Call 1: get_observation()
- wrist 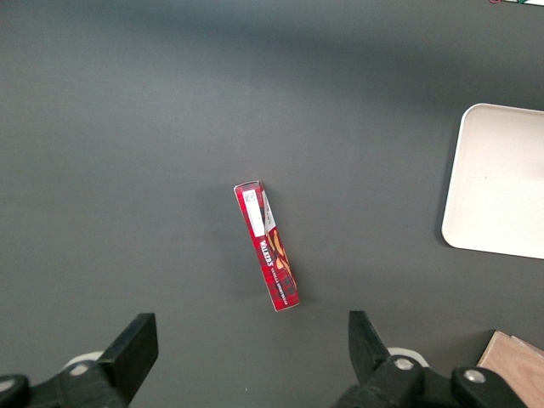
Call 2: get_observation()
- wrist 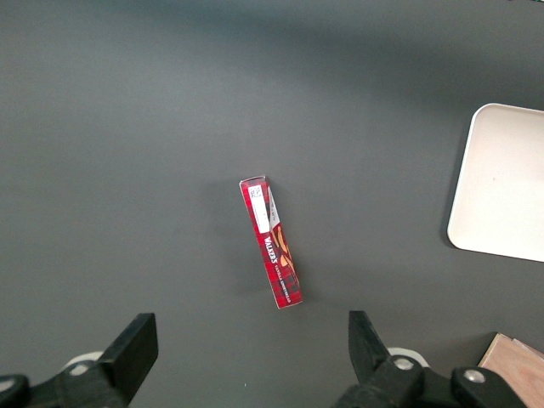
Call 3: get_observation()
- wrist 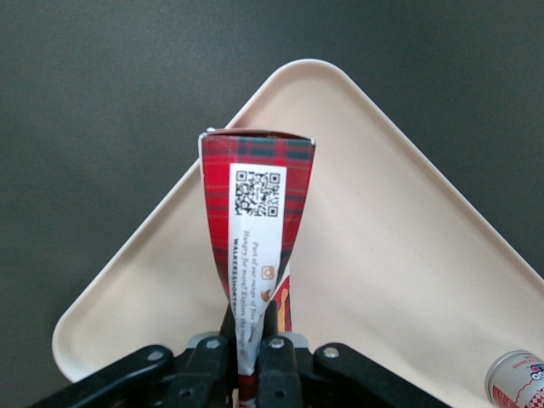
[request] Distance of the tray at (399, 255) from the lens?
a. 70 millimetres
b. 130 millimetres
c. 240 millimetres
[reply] c
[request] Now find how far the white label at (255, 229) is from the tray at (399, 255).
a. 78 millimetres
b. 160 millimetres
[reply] b
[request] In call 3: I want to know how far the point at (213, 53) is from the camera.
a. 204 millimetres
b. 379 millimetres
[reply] a
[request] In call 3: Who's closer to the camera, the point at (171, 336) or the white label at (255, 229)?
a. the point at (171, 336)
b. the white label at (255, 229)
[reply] b
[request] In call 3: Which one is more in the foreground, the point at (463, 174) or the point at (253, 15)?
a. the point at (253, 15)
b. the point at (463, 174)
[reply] a
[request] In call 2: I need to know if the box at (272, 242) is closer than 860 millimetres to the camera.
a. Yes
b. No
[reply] a
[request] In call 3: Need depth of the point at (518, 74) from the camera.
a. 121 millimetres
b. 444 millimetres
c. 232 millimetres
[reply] c
